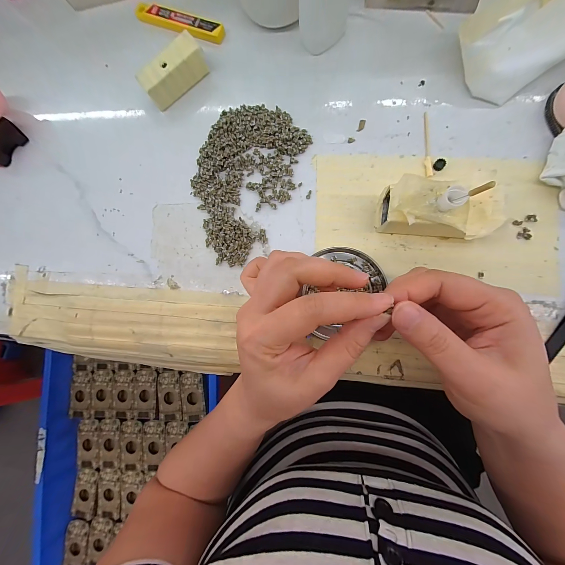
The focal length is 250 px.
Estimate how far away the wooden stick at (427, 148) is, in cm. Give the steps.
Edges: (424, 113), (429, 177)
Real span ≈ 5.6 cm
Apparent span = √((429 - 424)² + (177 - 113)²) = 64 px
Distance = focal length · real span / apparent span = 250 · 5.6 / 64 = 21.9 cm
